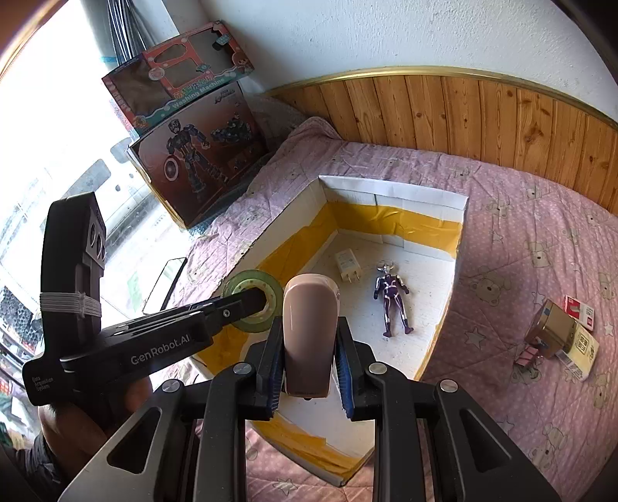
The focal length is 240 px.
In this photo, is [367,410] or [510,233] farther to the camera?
[510,233]

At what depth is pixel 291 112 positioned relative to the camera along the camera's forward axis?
0.694m

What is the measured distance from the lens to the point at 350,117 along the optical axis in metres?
0.612

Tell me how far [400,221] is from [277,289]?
22.6 centimetres

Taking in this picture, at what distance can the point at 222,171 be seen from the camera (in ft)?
2.393

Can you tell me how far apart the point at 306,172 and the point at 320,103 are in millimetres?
252

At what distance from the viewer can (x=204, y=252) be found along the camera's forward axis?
547 mm

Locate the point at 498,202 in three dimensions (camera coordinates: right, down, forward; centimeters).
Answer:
(37.1, -11.6, 34.5)

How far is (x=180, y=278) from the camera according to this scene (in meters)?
0.518

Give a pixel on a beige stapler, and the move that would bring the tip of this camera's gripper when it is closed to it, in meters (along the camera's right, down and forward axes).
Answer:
(309, 332), offset (-0.001, -0.007, -0.033)

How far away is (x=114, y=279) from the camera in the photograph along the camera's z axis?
0.709m

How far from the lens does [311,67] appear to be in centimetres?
53.7

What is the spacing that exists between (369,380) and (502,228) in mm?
403

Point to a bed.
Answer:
(541, 239)

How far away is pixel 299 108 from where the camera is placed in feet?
2.275

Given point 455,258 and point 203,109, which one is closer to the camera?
point 455,258

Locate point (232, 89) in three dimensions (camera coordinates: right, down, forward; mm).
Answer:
(-263, -596, 632)

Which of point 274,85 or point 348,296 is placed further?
point 274,85

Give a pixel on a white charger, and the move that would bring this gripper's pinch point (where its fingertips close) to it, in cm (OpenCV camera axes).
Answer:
[348, 265], offset (5.8, -3.1, 22.0)

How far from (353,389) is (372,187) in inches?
11.06
